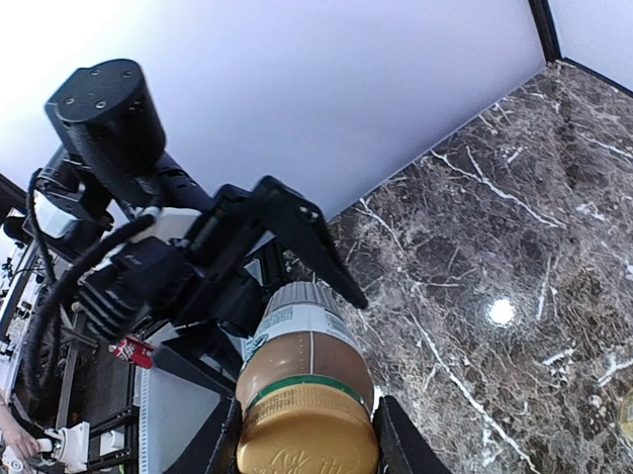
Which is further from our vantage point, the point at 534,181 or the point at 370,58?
the point at 370,58

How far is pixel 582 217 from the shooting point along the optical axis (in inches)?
14.49

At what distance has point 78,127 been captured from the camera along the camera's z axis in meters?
0.148

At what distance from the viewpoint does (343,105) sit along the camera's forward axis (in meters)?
0.566

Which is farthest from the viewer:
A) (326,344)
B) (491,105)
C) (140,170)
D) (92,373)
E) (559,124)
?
(92,373)

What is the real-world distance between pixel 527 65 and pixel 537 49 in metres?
0.046

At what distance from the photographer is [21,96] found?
0.396 m

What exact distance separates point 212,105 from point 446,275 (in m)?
0.441

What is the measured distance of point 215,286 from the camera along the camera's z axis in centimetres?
22.1

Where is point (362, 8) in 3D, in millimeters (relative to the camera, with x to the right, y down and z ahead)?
(74, -358, 459)

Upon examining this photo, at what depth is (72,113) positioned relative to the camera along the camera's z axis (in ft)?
0.483

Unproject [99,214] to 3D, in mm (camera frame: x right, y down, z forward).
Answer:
(-174, -18, 240)

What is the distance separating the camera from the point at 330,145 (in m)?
0.613

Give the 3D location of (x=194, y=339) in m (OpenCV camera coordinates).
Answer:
(-0.081, 0.068, 0.214)

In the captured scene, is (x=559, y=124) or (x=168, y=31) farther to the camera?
(x=559, y=124)

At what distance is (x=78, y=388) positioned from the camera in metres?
2.646

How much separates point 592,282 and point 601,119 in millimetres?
285

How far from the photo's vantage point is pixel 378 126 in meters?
0.609

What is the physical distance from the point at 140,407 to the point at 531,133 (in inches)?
39.93

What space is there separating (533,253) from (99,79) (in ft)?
1.593

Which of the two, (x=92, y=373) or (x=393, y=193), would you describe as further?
(x=92, y=373)

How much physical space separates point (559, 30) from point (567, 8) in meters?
0.074

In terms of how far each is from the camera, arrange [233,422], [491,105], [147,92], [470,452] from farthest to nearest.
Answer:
[491,105] > [470,452] > [147,92] > [233,422]
